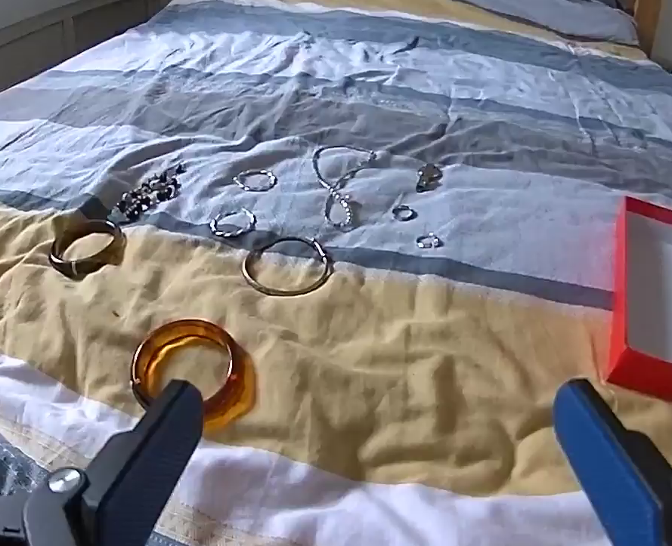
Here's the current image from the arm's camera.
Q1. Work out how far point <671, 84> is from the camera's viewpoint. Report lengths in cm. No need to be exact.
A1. 92 cm.

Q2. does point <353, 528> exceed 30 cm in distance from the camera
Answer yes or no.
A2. no

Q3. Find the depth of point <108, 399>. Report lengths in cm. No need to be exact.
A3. Approximately 27 cm.

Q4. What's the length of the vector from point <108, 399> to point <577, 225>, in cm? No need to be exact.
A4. It comes to 43 cm.

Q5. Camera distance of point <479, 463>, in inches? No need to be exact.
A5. 10 in.

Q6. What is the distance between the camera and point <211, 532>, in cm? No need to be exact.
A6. 20 cm from the camera.

